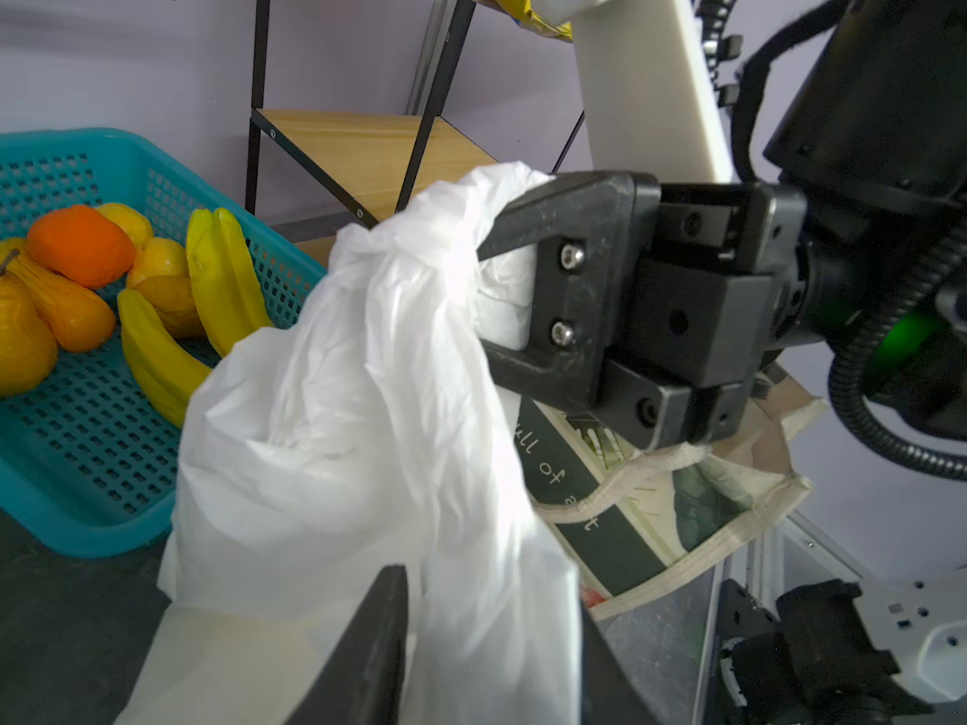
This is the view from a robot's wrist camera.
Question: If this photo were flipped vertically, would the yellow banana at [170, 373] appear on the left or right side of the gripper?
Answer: Left

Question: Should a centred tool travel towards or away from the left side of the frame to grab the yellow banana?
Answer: Towards

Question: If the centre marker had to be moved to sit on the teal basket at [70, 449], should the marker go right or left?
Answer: Left

